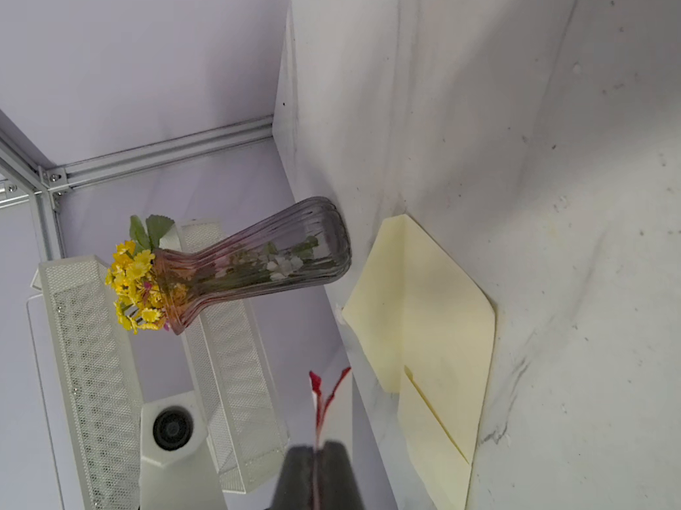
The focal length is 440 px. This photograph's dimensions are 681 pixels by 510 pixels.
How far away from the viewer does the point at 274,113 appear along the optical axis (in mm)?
709

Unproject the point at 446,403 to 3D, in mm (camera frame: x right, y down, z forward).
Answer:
(88, 116, 393)

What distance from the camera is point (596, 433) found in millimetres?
235

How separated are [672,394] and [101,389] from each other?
24.60 inches

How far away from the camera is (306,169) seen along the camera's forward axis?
616mm

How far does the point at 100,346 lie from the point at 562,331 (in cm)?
56.8

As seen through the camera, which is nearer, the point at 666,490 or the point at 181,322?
the point at 666,490

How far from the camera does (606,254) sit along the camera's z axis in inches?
7.66

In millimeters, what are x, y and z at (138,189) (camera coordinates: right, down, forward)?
(-348, -107, 728)

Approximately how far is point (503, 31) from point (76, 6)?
416mm

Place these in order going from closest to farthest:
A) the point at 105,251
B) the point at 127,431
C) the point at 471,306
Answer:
the point at 471,306 → the point at 127,431 → the point at 105,251

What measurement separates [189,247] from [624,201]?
50.2 centimetres

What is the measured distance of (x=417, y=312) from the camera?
397 millimetres

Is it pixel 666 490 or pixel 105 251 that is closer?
pixel 666 490

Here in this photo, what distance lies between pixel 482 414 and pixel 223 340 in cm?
34.9

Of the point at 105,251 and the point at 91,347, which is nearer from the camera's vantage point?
the point at 91,347

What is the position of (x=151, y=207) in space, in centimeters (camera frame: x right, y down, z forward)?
(-32.6, -7.9, 72.9)

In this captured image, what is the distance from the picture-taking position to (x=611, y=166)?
17.8cm

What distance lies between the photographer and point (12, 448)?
0.625 m

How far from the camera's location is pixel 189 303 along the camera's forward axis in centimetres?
48.7

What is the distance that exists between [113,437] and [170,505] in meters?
0.444

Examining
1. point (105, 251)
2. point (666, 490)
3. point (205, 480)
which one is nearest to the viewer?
point (666, 490)

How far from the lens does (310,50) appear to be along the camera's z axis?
46.0 centimetres
